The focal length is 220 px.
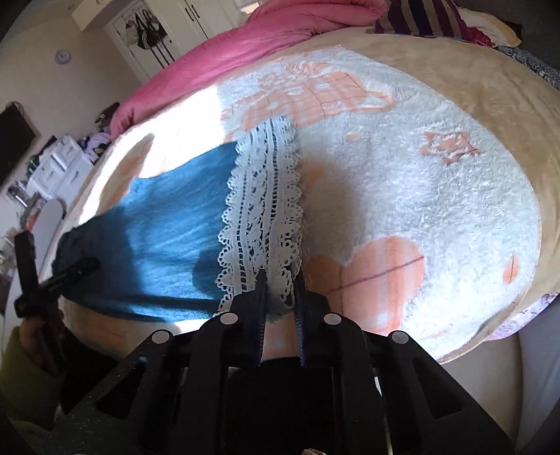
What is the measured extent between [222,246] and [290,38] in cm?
99.2

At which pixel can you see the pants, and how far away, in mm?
(170,228), 218 mm

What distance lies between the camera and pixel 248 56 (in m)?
0.68

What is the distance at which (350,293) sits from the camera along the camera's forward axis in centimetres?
13.4

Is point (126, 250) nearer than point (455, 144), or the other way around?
point (455, 144)

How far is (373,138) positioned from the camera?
0.19 m

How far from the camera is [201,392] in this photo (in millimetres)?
43

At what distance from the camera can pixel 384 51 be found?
0.36 meters

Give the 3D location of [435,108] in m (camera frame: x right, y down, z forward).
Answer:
(0.187, -0.142, 0.186)

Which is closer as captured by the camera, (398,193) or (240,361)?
(240,361)

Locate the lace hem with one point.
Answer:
(264, 211)

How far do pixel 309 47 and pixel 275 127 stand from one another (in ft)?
2.13

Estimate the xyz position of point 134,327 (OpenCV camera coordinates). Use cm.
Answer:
(-15.6, 10.9, 18.2)

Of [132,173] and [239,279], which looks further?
[132,173]

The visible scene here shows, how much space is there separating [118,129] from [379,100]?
1248 mm

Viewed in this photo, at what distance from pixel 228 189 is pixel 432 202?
0.592 ft

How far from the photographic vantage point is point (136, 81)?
7.675 ft

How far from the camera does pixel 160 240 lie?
21.5cm

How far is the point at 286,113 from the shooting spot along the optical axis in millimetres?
282
